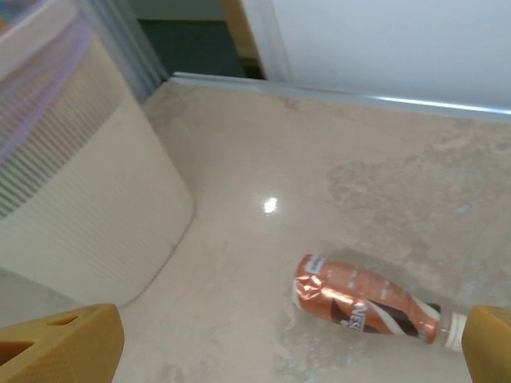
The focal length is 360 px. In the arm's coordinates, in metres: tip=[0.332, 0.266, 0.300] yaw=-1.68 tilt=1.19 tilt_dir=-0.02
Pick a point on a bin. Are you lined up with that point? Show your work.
Bin: pixel (82, 222)
Spot straight below the gripper: below the image
Gap right in the image: about -0.243 m
Gap up in the image: about 0.167 m
Image right, in the arm's axes = (cos(yaw), sin(yaw)) = (cos(-1.68), sin(-1.68)) = (-0.109, -0.994)
Image up, in the arm's axes = (-sin(yaw), cos(yaw)) = (0.994, -0.109)
Move = gap right * image right + gap up * image up = -0.243 * (-0.109, -0.994) + 0.167 * (0.994, -0.109) = (0.192, 0.223) m
Goal = tip + move = (0.332, 0.266) + (0.192, 0.223) = (0.524, 0.489) m
Distance to move = sqrt(0.192^2 + 0.223^2) = 0.294 m
Lined up (within 0.02 m)? 0.294 >= 0.02, so no
